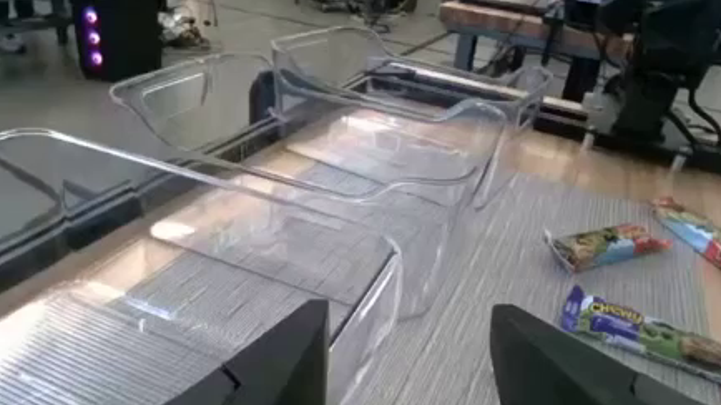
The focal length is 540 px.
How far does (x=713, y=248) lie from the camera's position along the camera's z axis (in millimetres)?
454

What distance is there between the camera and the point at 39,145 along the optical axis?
0.32 m

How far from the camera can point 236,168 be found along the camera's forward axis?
529 mm

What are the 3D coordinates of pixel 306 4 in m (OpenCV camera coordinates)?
(-0.621, -2.277, 6.355)

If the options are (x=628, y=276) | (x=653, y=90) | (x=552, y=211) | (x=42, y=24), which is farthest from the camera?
(x=42, y=24)

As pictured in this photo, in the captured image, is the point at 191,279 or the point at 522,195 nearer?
the point at 191,279

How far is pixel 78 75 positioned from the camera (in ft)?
12.21

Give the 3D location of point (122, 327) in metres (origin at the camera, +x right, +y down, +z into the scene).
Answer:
(-0.146, 0.077, 0.325)

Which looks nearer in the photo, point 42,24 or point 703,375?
point 703,375

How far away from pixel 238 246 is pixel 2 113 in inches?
128.59

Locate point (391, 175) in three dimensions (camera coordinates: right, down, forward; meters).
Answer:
(0.031, -0.027, 0.551)

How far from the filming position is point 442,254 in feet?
1.40

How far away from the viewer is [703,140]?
2.256 feet

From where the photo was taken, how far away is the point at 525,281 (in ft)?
1.32

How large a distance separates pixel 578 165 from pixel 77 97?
345.3 centimetres

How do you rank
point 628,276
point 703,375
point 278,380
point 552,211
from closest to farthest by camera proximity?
point 278,380 → point 703,375 → point 628,276 → point 552,211

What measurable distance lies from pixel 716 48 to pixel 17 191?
57.7 centimetres

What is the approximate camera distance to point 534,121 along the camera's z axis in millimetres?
746

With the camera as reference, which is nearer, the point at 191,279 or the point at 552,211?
the point at 191,279

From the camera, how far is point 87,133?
2.93 metres

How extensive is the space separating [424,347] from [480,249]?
0.13 m

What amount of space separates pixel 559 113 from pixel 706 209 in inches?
10.69

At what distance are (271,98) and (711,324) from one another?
1.707 feet
